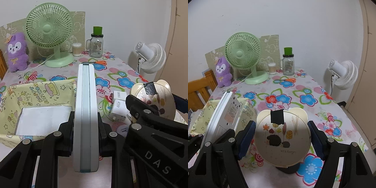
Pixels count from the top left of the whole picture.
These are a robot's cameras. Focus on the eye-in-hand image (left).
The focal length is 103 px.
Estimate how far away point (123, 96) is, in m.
0.312
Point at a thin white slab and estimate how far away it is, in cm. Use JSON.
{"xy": [86, 113], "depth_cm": 8.8}
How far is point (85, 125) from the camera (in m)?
0.081
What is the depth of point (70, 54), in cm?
58.3
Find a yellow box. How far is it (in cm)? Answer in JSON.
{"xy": [33, 98], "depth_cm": 26.7}
